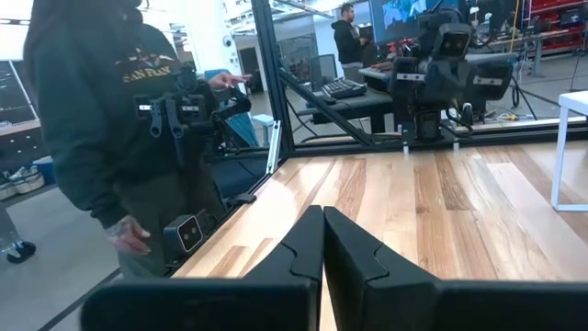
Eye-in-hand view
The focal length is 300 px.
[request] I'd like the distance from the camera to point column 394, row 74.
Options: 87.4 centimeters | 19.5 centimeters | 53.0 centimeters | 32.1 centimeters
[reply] 53.0 centimeters
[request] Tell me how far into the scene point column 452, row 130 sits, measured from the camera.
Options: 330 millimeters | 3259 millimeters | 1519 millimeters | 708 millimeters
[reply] 708 millimeters
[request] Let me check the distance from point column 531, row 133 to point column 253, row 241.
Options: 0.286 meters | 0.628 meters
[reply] 0.628 meters
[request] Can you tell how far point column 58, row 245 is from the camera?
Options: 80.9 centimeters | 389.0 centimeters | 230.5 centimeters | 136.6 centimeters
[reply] 230.5 centimeters
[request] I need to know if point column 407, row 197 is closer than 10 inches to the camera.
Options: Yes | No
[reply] No
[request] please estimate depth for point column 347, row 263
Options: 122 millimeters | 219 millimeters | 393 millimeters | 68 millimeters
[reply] 68 millimeters
